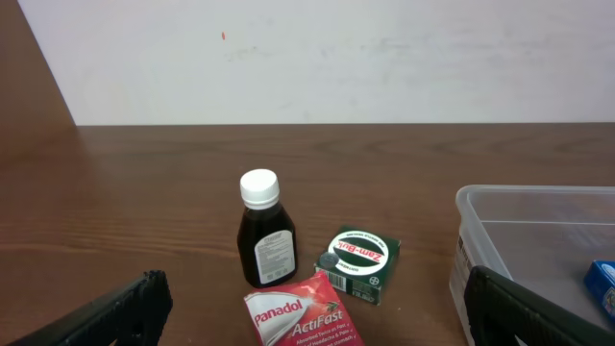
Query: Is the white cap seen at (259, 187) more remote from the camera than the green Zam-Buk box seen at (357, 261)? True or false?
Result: False.
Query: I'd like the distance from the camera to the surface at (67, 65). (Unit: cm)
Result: 59.2 cm.
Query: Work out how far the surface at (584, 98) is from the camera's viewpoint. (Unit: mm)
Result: 551 mm.
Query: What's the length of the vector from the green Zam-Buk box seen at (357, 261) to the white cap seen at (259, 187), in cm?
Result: 11.4 cm.
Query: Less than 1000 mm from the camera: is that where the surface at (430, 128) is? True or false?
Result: True.
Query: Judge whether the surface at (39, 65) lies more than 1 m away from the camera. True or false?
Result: False.
